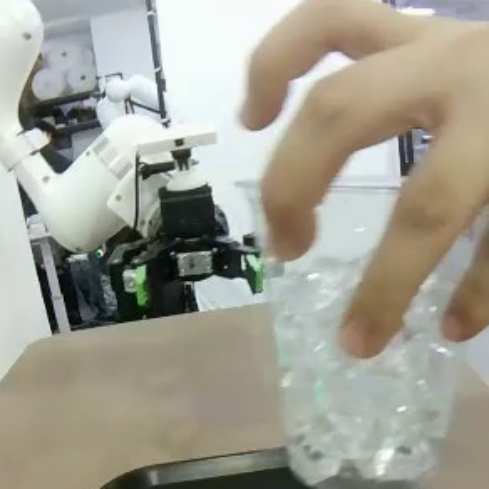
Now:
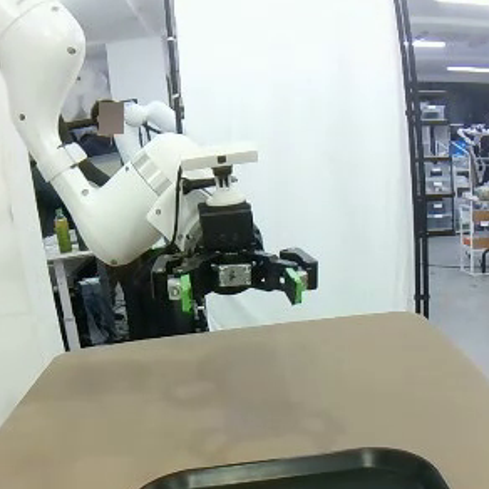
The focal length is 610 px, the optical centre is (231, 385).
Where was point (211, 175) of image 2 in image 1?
[171, 158]
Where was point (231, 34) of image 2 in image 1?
[211, 6]
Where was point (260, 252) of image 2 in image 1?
[222, 237]
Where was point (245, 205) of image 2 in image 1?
[206, 189]
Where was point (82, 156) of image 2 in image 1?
[44, 141]
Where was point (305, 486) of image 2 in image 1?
[270, 481]
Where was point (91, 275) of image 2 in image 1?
[78, 252]
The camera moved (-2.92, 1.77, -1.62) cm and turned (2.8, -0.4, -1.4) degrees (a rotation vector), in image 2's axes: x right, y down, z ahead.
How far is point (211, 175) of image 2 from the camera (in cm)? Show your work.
In image 1: (171, 158)
Lens distortion: too large to triangulate
Estimated depth ≈ 57.3 cm
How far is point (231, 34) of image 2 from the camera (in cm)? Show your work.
In image 1: (211, 6)
Lens distortion: too large to triangulate
Estimated depth ≈ 208.4 cm
